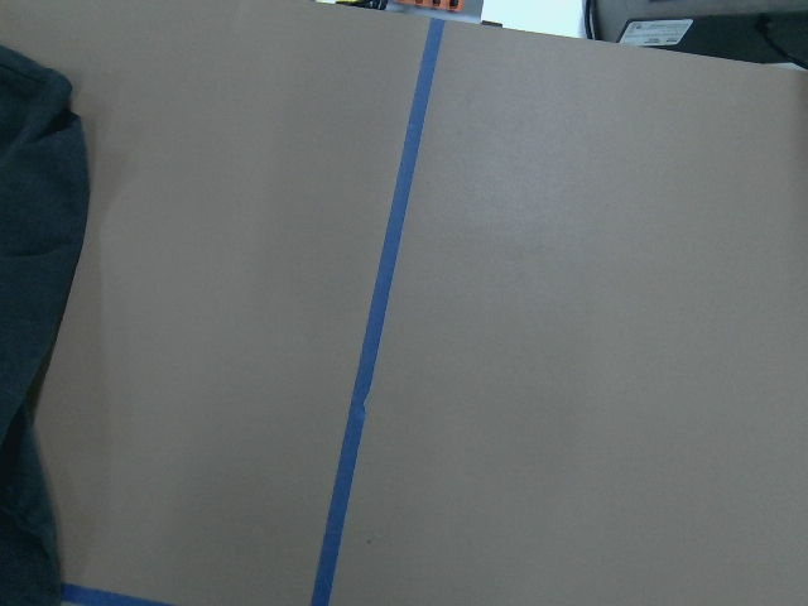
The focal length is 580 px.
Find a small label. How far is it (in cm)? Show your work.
Pixel: (640, 32)
Opposite edges: (622, 35), (685, 32)
Size in pixels = sqrt((685 - 622)**2 + (35 - 32)**2) = 63 px
Physical size ~ 5.0 cm
Depth = focal length * physical size / size in pixels = 580 * 5.0 / 63 = 46.0 cm
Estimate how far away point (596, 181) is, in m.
0.380
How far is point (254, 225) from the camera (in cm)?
37.6
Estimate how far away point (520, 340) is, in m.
0.357
